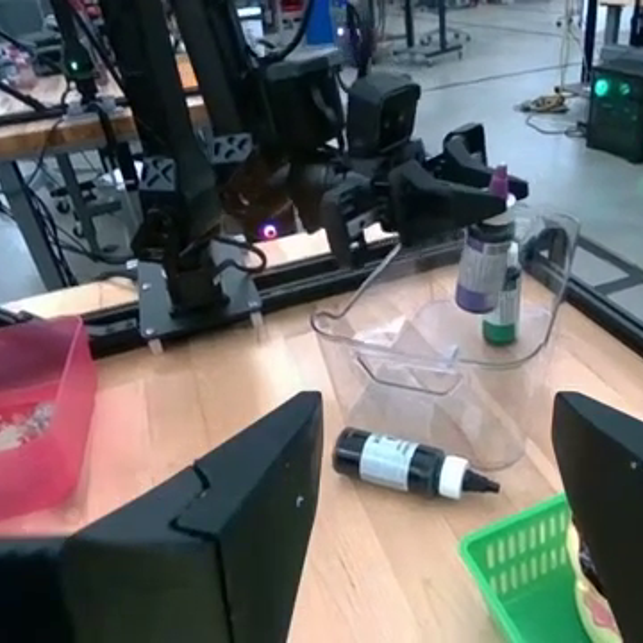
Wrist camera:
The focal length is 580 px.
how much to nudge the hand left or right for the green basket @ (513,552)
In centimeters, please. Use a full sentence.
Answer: The sideways correction needed to align the end effector with the green basket @ (513,552) is 6.0 centimeters to the right.
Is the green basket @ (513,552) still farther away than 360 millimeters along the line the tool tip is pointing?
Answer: no
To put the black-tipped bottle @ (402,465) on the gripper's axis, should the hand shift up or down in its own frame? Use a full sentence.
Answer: To aim directly at the black-tipped bottle @ (402,465), the end effector must shift, in its own frame, down.
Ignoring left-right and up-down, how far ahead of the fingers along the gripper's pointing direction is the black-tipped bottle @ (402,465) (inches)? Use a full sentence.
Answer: The approach depth from the fingertips to the black-tipped bottle @ (402,465) is about 9.7 inches.
